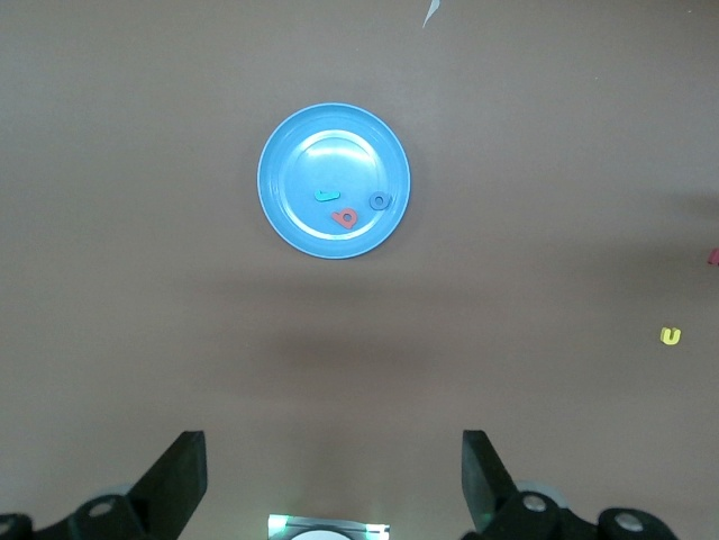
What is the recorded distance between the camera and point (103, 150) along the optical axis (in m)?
0.575

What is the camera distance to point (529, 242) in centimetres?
60.4

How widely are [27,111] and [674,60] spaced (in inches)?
33.10

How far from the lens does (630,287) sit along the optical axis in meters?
0.617

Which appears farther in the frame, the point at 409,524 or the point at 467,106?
the point at 409,524

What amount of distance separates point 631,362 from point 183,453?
68.5 centimetres

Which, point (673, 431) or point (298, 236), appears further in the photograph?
point (673, 431)

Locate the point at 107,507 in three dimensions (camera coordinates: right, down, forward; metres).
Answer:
(-0.061, 0.056, 0.103)

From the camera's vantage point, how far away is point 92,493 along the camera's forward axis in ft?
2.239

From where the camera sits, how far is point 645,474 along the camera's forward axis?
2.223ft

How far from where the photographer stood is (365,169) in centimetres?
57.5

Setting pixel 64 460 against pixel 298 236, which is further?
pixel 64 460

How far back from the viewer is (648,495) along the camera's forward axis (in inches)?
27.01

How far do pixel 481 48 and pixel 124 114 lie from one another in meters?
0.470

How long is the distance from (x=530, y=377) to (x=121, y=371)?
23.84 inches

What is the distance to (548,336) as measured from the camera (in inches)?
24.84

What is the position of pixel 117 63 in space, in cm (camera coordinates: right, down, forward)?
(-31.5, -27.1, 55.3)

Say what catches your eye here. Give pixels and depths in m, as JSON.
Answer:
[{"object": "blue plate", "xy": [303, 170], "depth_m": 0.575}]
